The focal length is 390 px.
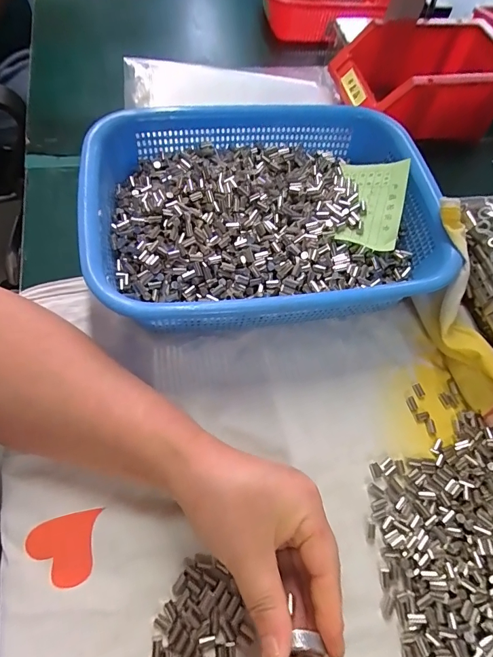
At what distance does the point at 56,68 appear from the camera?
39.9 cm

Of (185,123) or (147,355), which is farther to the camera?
(185,123)

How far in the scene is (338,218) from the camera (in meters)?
0.340

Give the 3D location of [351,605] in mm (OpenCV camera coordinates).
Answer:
(67, 178, 250)

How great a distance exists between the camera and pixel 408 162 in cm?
34.5

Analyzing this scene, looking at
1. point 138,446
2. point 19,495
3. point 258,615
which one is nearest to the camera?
point 258,615

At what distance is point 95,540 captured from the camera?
0.823 feet

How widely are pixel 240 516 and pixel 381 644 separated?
0.137 m

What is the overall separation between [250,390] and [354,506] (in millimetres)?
112

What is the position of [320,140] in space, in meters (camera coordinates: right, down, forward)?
(0.073, -0.184, 0.383)

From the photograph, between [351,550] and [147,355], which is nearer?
[351,550]

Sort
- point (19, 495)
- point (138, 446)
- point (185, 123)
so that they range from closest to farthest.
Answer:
point (138, 446)
point (19, 495)
point (185, 123)

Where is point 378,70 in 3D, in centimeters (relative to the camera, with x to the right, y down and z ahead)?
(16.0, -31.3, 47.2)

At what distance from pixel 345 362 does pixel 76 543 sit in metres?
0.234

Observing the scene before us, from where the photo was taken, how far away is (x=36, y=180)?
15.30 inches

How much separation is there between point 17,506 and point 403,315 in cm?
33.4

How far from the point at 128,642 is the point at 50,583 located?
0.193 feet

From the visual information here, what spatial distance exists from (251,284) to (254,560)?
0.184 meters

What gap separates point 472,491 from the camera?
282 millimetres

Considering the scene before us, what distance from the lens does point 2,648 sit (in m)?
0.225

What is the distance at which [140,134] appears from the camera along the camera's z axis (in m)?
0.346

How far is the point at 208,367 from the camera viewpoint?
31.3 centimetres

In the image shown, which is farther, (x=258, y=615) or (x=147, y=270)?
(x=147, y=270)
